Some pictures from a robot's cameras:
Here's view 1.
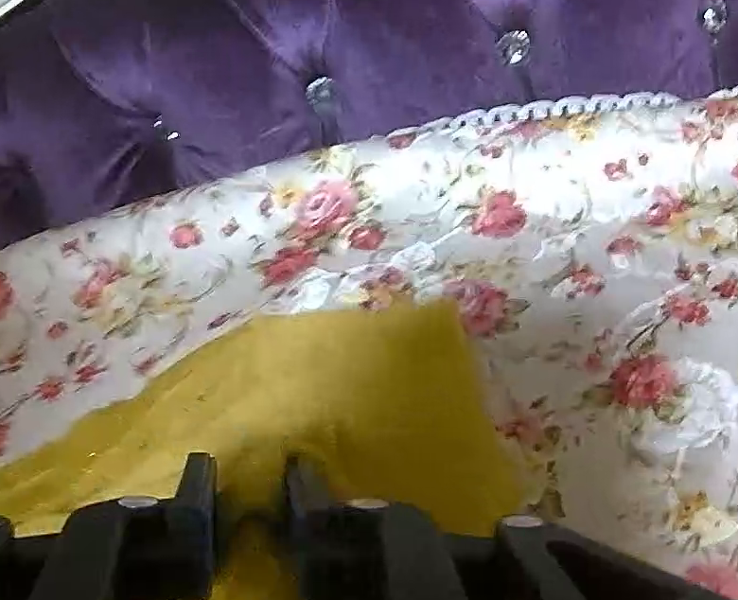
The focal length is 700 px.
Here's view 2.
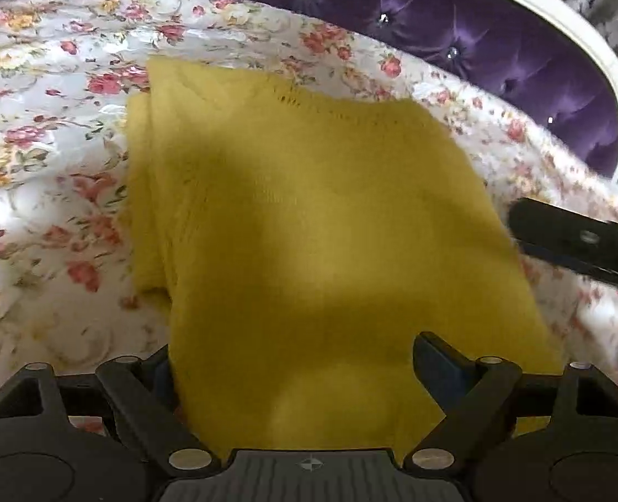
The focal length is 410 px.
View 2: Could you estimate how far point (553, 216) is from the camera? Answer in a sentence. From where the picture was taken, point (553, 216) is about 5.7 inches away.
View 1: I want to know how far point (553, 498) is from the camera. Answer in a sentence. From where the picture was taken, point (553, 498) is about 6.9 inches away.
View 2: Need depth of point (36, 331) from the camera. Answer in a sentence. From where the picture was taken, point (36, 331) is about 4.8 inches away.
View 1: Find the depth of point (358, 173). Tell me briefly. The photo places point (358, 173) at a depth of 11.6 inches.
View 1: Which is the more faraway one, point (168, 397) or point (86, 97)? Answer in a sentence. Of point (168, 397) and point (86, 97), the one sitting further away is point (86, 97).
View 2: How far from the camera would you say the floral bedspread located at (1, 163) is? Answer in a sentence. In camera coordinates, the floral bedspread located at (1, 163) has a depth of 6.4 inches.
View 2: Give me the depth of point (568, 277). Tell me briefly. The photo places point (568, 277) at a depth of 11.3 inches.
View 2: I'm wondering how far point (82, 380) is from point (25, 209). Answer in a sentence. A straight line from point (25, 209) to point (82, 380) would be 4.4 inches long.
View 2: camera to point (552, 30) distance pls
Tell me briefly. Point (552, 30) has a depth from the camera of 16.8 inches.
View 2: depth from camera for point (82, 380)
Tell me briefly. Point (82, 380) appears at a camera distance of 3.3 inches.
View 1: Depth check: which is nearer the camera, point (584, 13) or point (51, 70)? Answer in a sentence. Between point (584, 13) and point (51, 70), the one more in the foreground is point (584, 13).
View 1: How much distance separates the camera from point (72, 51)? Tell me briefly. Point (72, 51) sits 13.1 inches from the camera.
